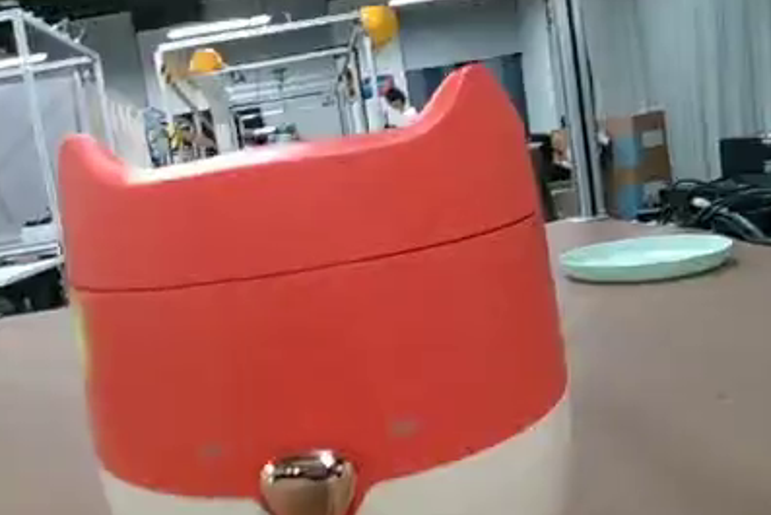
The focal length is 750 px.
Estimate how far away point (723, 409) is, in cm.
43.1
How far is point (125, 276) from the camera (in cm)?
21.4
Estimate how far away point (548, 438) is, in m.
0.238
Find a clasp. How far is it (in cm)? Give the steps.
Pixel: (307, 494)
Edges: (261, 496), (356, 496)
Size in the image = 356 - 261 = 95 px
True size ≈ 2.6 cm
Depth = focal length * true size / size in the image = 750 * 2.6 / 95 = 20.5 cm
